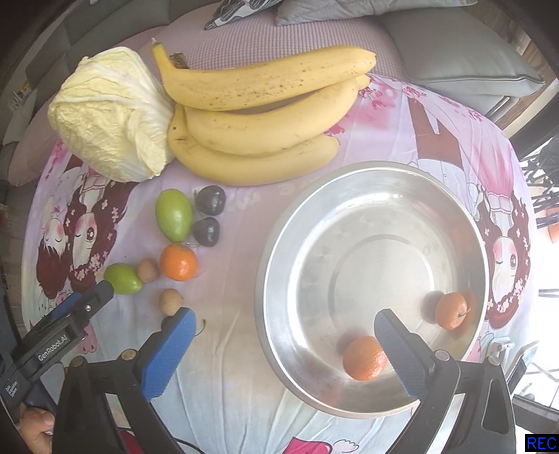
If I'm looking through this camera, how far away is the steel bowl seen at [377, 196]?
0.189m, roughly.
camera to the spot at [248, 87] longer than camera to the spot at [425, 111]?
no
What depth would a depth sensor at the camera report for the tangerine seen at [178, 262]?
I'd say 0.167m.
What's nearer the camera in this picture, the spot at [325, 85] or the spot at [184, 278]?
The spot at [325, 85], I think.
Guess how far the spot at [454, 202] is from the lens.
0.163m from the camera.
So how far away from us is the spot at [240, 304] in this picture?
About 0.189m from the camera.
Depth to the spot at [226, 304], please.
0.189m.
